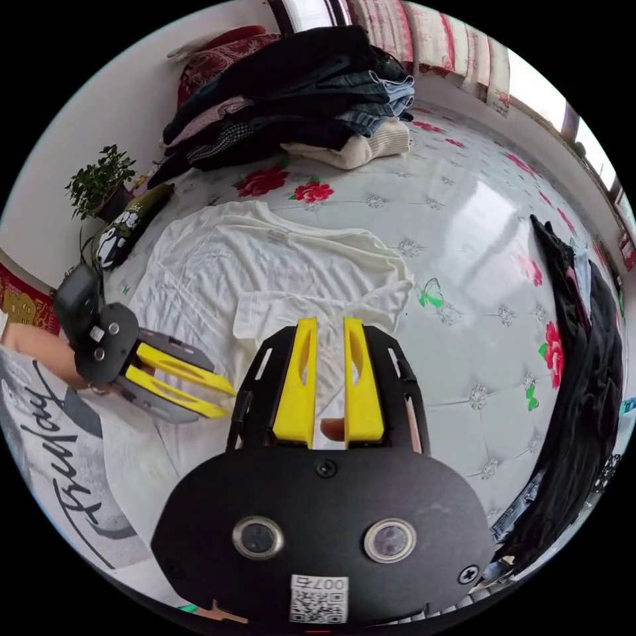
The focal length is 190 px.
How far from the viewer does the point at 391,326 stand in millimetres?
253

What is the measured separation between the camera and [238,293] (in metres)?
0.301

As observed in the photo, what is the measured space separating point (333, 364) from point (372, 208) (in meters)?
0.313

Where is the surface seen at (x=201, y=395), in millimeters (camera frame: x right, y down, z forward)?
(-190, 110, 255)

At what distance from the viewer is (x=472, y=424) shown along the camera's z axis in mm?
195

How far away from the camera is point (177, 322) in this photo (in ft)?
0.994

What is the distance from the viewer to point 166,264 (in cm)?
36.7

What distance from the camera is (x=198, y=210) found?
42.1 cm

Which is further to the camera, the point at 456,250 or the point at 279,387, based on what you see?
the point at 456,250

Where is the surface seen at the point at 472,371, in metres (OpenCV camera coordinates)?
(0.227, 0.066, 0.217)

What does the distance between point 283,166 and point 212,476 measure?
0.643 metres

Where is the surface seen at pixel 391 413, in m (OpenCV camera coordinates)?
(0.028, 0.033, 0.064)

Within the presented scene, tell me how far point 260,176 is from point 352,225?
0.351 m

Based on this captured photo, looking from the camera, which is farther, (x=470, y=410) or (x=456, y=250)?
(x=456, y=250)

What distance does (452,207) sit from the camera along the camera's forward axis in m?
0.307

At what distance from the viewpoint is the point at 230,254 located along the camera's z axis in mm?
334

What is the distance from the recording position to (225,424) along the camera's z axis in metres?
0.239

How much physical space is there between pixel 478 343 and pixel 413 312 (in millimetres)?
121

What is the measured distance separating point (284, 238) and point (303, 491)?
0.361m

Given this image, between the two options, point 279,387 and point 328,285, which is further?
point 328,285

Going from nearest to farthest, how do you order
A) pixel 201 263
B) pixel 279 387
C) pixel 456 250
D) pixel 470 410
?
pixel 279 387
pixel 470 410
pixel 456 250
pixel 201 263

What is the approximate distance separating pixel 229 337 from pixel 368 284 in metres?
0.234

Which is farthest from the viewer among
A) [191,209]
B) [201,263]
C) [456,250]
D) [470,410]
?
[191,209]
